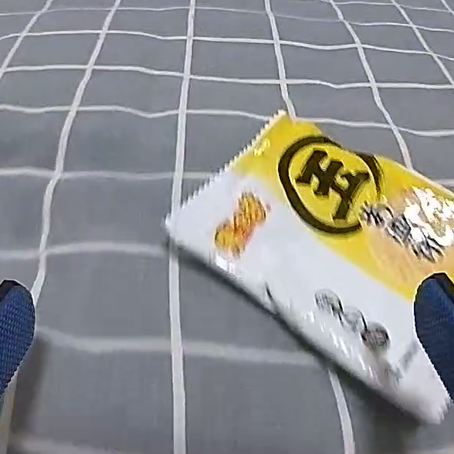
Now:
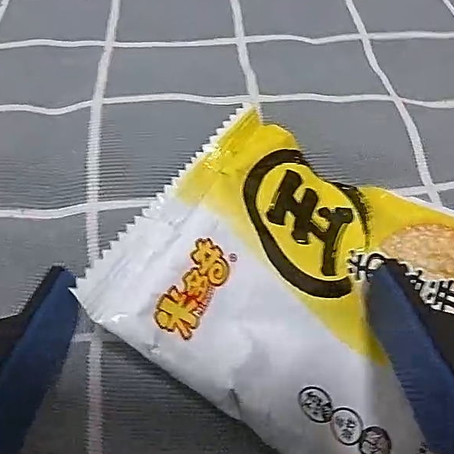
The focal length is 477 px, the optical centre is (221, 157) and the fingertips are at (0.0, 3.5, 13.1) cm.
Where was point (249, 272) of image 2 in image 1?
[280, 216]
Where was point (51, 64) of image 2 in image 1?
[143, 84]
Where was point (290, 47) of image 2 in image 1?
[319, 89]
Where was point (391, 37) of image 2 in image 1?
[394, 86]
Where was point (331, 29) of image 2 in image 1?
[349, 78]
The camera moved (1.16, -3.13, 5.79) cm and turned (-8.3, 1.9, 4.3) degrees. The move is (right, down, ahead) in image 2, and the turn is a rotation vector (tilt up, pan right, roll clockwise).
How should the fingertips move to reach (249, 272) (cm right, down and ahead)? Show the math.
In image 1: (280, 216)
Lens distortion: small
Corrected for the turn = (280, 216) rotated by (8.3, -1.9, -4.3) degrees = (265, 143)
Disparity in y = 143 - 272 = -129 px
Pixels from centre = 143 - 157 = -14 px
Depth = (focal length · move down - pixels from centre · move ahead) / disparity = (477 · (-3.13) - (-14) · 5.79) / (-129) = (-1493.01 - (-81.06)) / (-129) = -1411.95 / (-129) = 10.9 cm
Right of the camera = (x - centre x) · depth / focal length = (249 - 221) · 10.9 / 477 = 0.6 cm
Down from the camera = (y - centre y) · depth / focal length = (272 - 157) · 10.9 / 477 = 2.6 cm
Offset = (right, down, depth) - fingertips = (0.6, 2.6, 10.9) - (0.0, 3.5, 13.1) = (0.6, -0.9, -2.2) cm
Between the fingers? maybe
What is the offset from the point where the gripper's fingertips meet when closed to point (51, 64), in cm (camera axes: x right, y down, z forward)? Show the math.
In image 1: (143, 84)
Lens distortion: too large to triangulate
Estimated depth ≈ 16.0 cm
Right of the camera ≈ -6.1 cm
Down from the camera ≈ -3.3 cm
Offset = (right, down, depth) - fingertips = (-6.1, -3.3, 16.0) - (0.0, 3.5, 13.1) = (-6.1, -6.8, 2.9) cm
Between the fingers? no
